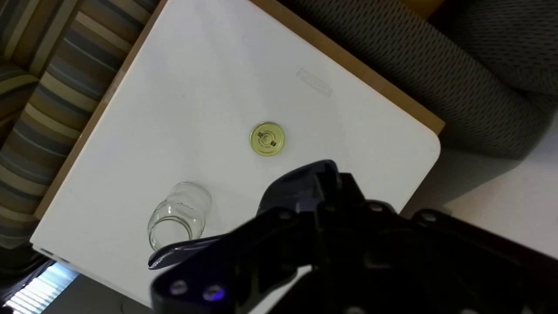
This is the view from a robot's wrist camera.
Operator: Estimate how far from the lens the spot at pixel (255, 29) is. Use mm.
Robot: Approx. 590 millimetres.
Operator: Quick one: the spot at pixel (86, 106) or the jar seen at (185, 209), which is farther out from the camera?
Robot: The spot at pixel (86, 106).
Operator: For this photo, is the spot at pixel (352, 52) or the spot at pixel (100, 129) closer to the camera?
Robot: The spot at pixel (100, 129).
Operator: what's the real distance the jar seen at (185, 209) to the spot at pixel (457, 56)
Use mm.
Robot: Approx. 646 millimetres.
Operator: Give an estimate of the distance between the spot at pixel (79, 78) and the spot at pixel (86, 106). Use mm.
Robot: Approx. 55 millimetres.
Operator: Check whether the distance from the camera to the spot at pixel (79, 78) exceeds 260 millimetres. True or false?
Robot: True.
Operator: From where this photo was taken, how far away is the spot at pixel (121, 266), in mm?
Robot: Approx. 642 millimetres.
